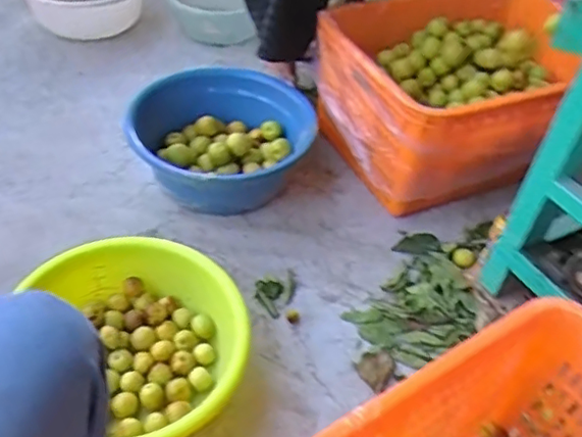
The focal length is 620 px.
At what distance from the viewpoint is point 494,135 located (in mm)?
1118

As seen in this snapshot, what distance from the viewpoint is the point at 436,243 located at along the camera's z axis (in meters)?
1.135

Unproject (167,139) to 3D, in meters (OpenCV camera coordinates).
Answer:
(-0.255, -0.164, 1.271)

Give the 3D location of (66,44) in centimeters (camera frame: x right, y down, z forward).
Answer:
(-61.9, -48.0, 167.9)

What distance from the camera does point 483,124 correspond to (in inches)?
42.63

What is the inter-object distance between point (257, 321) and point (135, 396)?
0.752 feet

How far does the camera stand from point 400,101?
1053 mm

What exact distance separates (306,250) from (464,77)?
0.492 meters

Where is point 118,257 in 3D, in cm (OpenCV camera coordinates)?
(-25.7, 5.9, 91.4)

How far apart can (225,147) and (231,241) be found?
18.3 centimetres

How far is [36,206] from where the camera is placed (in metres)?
1.075

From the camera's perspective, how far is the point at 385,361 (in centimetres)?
94.9

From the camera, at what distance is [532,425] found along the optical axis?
850 millimetres

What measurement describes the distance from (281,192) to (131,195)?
0.286 metres

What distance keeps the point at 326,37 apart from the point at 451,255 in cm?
48.6

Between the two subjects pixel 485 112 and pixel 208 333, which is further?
pixel 485 112

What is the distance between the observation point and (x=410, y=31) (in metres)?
1.322

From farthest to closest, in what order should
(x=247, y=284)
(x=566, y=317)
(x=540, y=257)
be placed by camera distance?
(x=247, y=284)
(x=540, y=257)
(x=566, y=317)

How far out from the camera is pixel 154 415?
0.823m

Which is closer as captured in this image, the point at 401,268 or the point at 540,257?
the point at 540,257

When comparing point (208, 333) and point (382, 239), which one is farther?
point (382, 239)

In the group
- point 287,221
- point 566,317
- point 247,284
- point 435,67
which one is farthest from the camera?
point 435,67

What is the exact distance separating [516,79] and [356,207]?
39.1 centimetres
